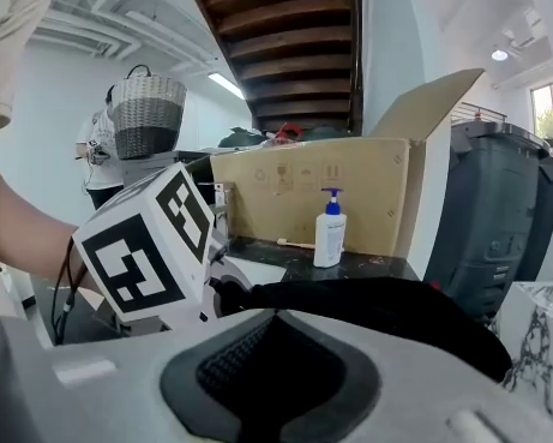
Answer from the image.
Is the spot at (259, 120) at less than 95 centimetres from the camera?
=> No
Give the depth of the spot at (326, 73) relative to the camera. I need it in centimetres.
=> Roughly 149.5 centimetres from the viewpoint.
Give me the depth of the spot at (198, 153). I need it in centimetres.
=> The camera is 85.4 centimetres from the spot at (198, 153).
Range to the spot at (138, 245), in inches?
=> Around 3.2 inches.
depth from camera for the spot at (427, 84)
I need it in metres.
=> Close to 0.401 metres.
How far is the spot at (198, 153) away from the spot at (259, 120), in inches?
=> The distance is about 70.1 inches.
